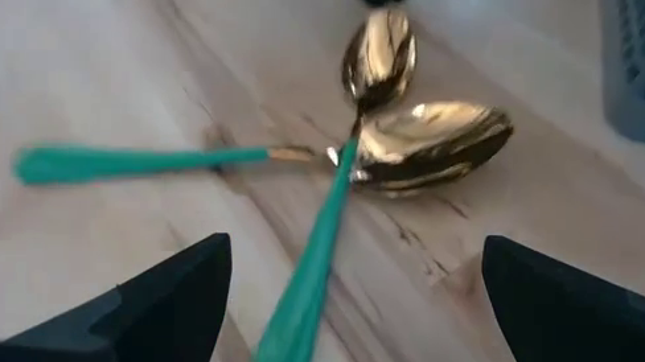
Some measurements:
The surface at (456, 309) vs the surface at (571, 181): is the first one farther from the camera?
A) Yes
B) No
B
Which one is more distant from the lens: the surface at (352, 289) or the surface at (576, 122)?
A) the surface at (576, 122)
B) the surface at (352, 289)
A
Work out how far the surface at (524, 108) is from the camera's viewpoint.
A) 313 mm
B) 503 mm
C) 195 mm
C
please estimate depth for the surface at (477, 98)
A) 200 mm
B) 103 mm
C) 390 mm
A
